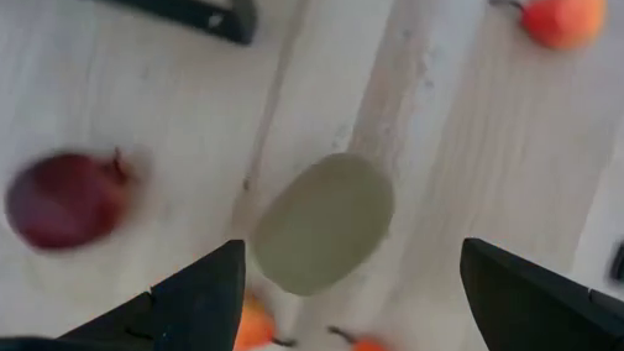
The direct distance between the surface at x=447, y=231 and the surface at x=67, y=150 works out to 210 mm.
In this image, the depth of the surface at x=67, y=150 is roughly 209 mm.
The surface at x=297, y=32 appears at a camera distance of 215 mm.
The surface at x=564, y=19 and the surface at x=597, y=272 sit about 144 mm from each other.
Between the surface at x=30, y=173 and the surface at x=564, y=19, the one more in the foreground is the surface at x=30, y=173.
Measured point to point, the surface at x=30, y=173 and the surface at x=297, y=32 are 145 mm apart.
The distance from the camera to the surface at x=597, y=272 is 229 mm.
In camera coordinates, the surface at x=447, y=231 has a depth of 225 mm.
